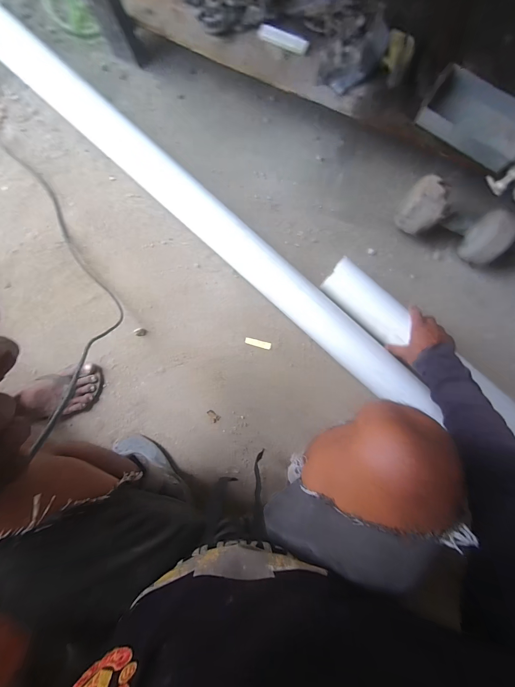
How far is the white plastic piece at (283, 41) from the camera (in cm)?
59.5
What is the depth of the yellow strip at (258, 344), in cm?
68.2
